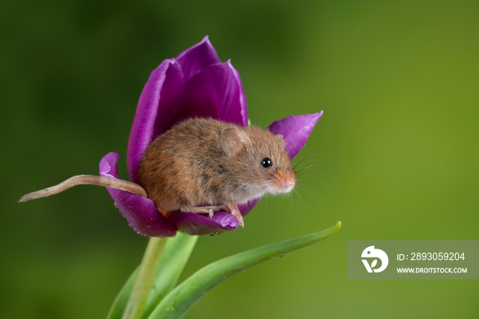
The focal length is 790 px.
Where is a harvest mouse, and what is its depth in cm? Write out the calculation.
Position in the image: (202, 169)
Opposite edges: (21, 198), (290, 161)
Span in the image = sqrt((290 - 21)^2 + (198 - 161)^2) = 272 px
Physical span: about 8.8 cm
Depth = focal length * physical span / span in the image = 790 * 8.8 / 272 = 25.6 cm
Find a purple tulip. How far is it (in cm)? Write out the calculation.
Position in the image: (180, 104)
Opposite edges: (135, 229), (229, 61)
Span in the image = sqrt((229 - 135)^2 + (229 - 61)^2) = 193 px
Physical span: about 6.4 cm
Depth = focal length * physical span / span in the image = 790 * 6.4 / 193 = 26.2 cm
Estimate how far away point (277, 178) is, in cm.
25.7
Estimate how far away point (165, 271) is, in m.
0.297
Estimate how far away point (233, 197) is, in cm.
25.8
